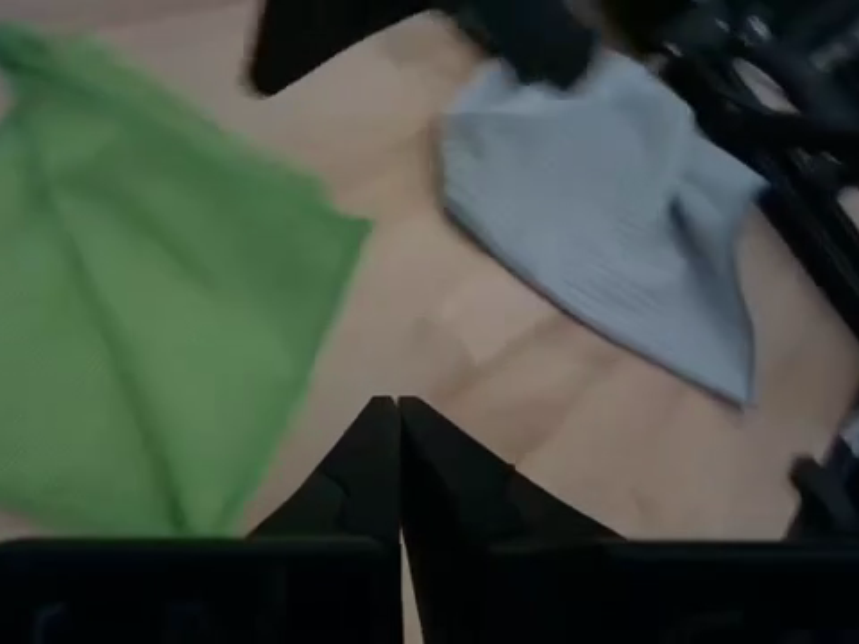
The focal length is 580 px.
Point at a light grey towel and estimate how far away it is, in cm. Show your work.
Location: (612, 213)
Edges: (467, 90), (738, 286)
Size in the image = sqrt((738 - 467)^2 + (286 - 90)^2) = 334 px
Actual size: about 22.4 cm
Depth = focal length * actual size / size in the image = 580 * 22.4 / 334 = 38.9 cm
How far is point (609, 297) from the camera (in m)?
0.363
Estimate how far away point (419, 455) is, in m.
0.080
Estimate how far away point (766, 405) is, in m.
0.402
